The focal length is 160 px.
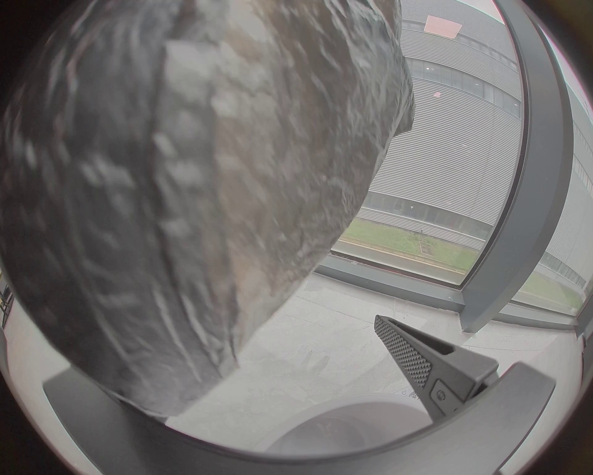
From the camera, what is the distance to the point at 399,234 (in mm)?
454

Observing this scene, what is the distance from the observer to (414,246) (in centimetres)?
44.5

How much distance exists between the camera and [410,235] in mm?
437
